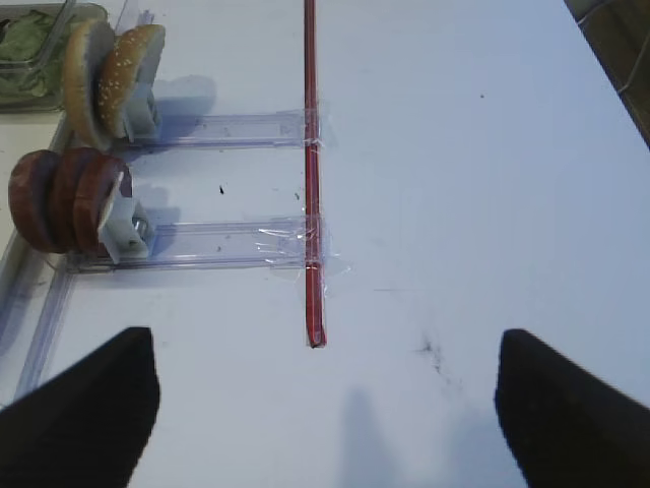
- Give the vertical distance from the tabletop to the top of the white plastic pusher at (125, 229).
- Its top is 0.054 meters up.
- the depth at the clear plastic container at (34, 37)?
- Its depth is about 0.439 meters.
